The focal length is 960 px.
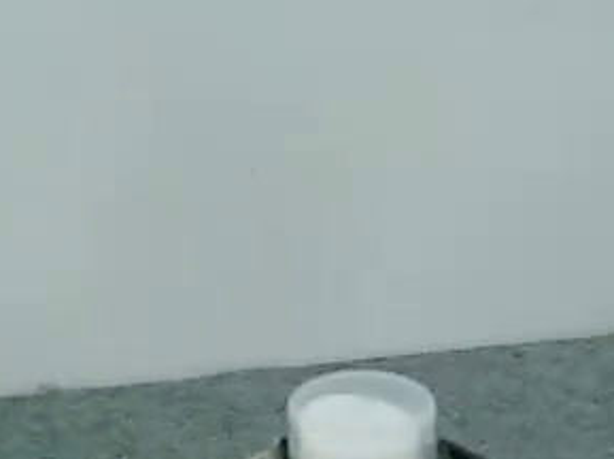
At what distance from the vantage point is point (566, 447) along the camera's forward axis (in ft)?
2.02

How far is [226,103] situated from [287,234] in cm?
10.1

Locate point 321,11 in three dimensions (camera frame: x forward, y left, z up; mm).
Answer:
(572, -9, 125)

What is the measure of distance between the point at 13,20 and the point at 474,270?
0.36 metres

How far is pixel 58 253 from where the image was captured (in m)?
0.58

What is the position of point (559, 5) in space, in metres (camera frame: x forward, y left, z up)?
(0.627, -0.164, 0.146)

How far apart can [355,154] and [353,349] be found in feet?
0.50

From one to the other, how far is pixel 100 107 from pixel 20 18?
0.06 meters

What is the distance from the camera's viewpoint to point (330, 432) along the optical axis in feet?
0.42

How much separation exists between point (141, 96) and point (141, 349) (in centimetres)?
16.6

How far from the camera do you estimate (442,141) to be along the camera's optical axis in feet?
2.11

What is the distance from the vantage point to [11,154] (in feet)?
1.79

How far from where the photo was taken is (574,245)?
0.73 m

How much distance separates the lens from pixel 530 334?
0.75 m

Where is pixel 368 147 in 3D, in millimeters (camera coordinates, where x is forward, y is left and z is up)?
(625, -40, 52)

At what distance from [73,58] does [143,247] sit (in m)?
0.12

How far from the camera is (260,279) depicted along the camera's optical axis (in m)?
0.64

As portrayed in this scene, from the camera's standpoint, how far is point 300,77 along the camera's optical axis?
586 mm
